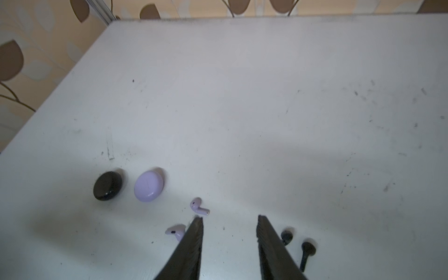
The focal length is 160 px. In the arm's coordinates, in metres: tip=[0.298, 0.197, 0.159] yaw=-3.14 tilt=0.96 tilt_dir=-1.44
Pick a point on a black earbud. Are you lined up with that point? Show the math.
Black earbud: at (287, 236)
Going straight down, the gripper lands at: (247, 223)
Offset right in the image ≈ 0.053 m
Offset up in the image ≈ -0.015 m
Image right, in the arm's axes = (cos(yaw), sin(yaw)) = (cos(-3.14), sin(-3.14)) = (-1.000, -0.002)
Image up, in the arm's axes = (-sin(yaw), cos(yaw)) = (0.002, -1.000)
Move = offset right · image right + offset up · image up = 0.053 · (-1.000, -0.002) + (-0.015) · (0.002, -1.000) = (-0.053, 0.015) m
Goal = tip + move = (0.298, 0.197) + (-0.053, 0.015) = (0.245, 0.212) m
Distance to move = √((-0.053)² + 0.015²) = 0.055 m
Lined up (within 0.02 m)? 0.055 ≥ 0.02, so no
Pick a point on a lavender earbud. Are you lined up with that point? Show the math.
Lavender earbud: at (175, 230)
Going straight down, the gripper lands at: (247, 223)
Offset right in the image ≈ -0.112 m
Offset up in the image ≈ -0.009 m
Image right, in the arm's axes = (cos(yaw), sin(yaw)) = (cos(-3.14), sin(-3.14)) = (-1.000, -0.002)
Image up, in the arm's axes = (-sin(yaw), cos(yaw)) = (0.002, -1.000)
Move = offset right · image right + offset up · image up = -0.112 · (-1.000, -0.002) + (-0.009) · (0.002, -1.000) = (0.112, 0.009) m
Goal = tip + move = (0.298, 0.197) + (0.112, 0.009) = (0.410, 0.206) m
Distance to move = √(0.112² + 0.009²) = 0.112 m
Lined up (within 0.02 m)? 0.112 ≥ 0.02, so no
